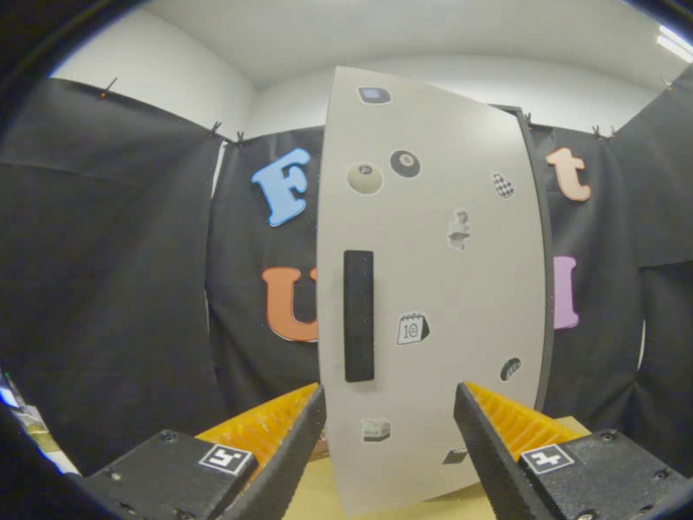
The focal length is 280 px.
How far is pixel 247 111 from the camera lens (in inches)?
65.96

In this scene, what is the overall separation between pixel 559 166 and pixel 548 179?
3.95 inches

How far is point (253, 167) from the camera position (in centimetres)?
115.5

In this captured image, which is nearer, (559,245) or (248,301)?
(559,245)

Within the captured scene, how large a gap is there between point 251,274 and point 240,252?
114mm

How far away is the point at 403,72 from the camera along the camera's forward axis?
4.385ft

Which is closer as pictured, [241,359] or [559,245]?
[559,245]

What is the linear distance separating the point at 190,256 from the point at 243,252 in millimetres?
224

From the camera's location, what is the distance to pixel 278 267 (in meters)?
1.02

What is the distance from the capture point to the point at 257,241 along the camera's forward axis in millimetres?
1073

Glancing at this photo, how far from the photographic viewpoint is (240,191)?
113.9 cm

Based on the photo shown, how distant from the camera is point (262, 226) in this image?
1083 mm

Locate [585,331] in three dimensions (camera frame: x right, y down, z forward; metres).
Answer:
(0.851, 0.288, 0.707)

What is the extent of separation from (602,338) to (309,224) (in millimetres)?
1213

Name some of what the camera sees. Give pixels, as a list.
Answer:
- cabinet door (432, 299)

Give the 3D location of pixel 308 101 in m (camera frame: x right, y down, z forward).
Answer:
(-0.278, -1.162, 1.520)

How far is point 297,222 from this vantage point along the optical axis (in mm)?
1039
